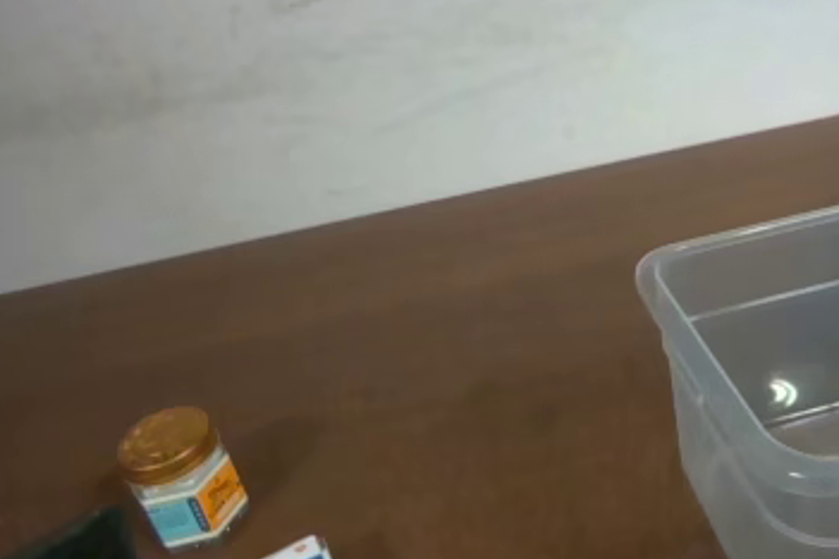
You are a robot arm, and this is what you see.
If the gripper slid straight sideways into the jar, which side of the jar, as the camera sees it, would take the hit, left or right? right
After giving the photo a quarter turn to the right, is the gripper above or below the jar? below
